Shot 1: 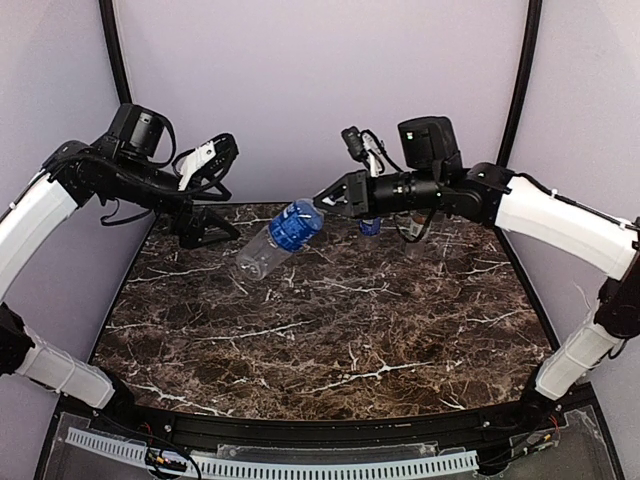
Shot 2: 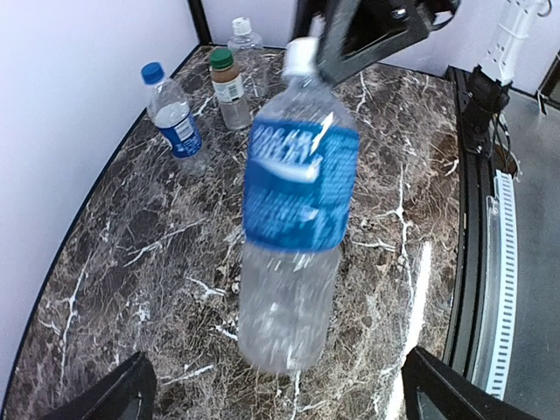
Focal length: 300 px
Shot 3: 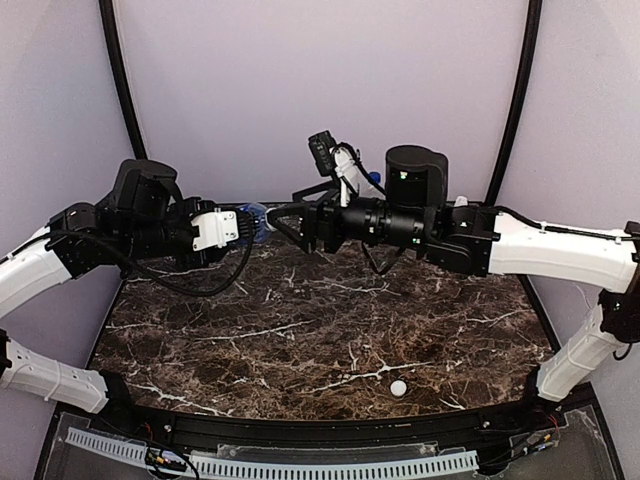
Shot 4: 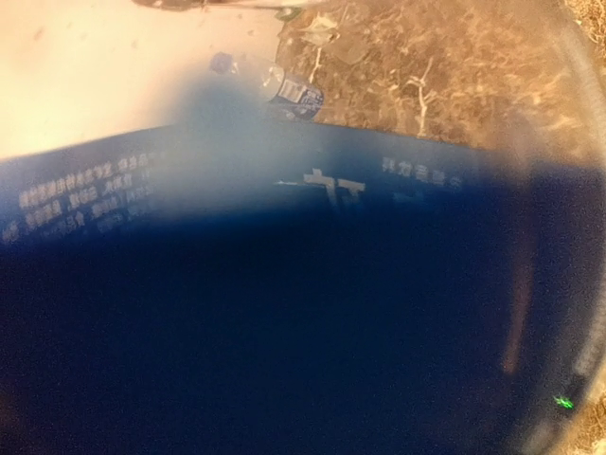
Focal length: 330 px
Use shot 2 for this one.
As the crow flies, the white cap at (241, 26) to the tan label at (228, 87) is 5.0 in.
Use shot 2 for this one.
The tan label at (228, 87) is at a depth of 19.3 in.
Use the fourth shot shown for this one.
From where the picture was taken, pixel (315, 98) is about 17.7 in away.
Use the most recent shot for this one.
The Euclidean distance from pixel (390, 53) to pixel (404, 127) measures 5.5 in.
